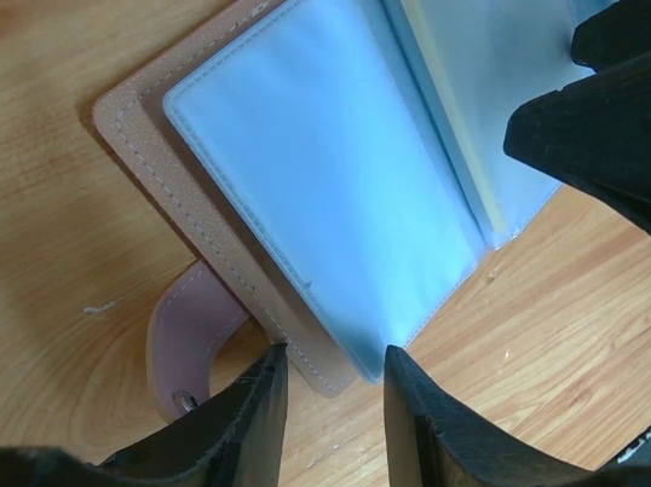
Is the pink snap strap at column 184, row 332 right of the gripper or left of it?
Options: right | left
left
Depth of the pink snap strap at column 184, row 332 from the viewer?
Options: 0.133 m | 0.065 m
0.133 m
